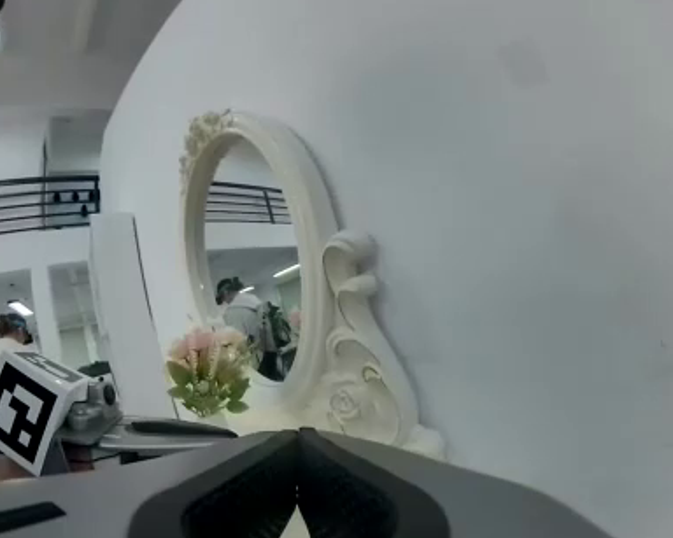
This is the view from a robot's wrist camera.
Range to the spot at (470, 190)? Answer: Approx. 29.4 centimeters.
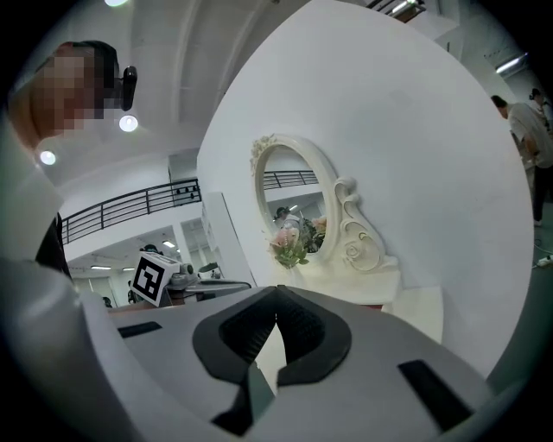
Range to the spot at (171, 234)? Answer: Approx. 313.5 centimeters.
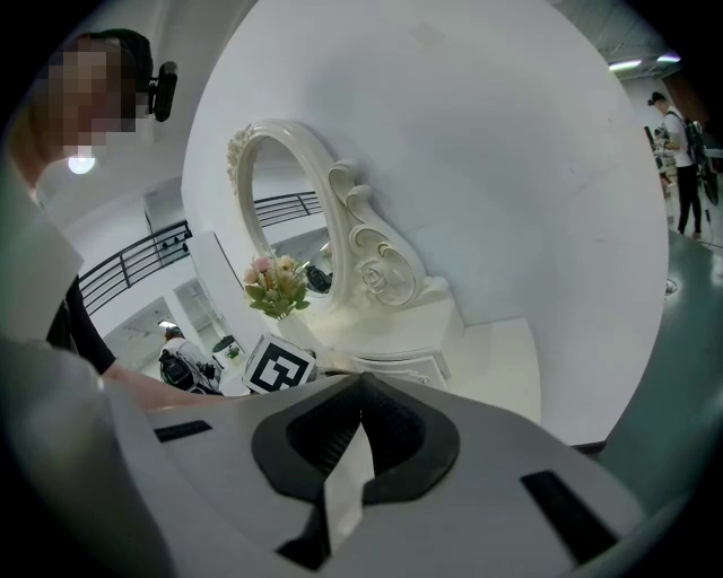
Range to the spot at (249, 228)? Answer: Approx. 61.3 centimeters.
